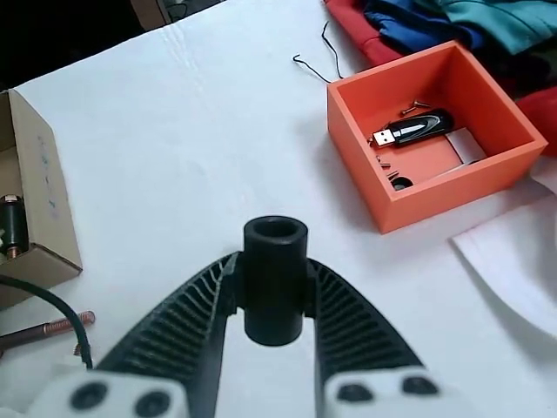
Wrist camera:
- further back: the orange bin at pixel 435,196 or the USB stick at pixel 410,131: The USB stick
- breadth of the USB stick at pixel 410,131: 0.019 metres
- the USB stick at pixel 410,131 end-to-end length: 0.060 metres
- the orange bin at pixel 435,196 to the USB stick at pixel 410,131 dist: 0.068 metres
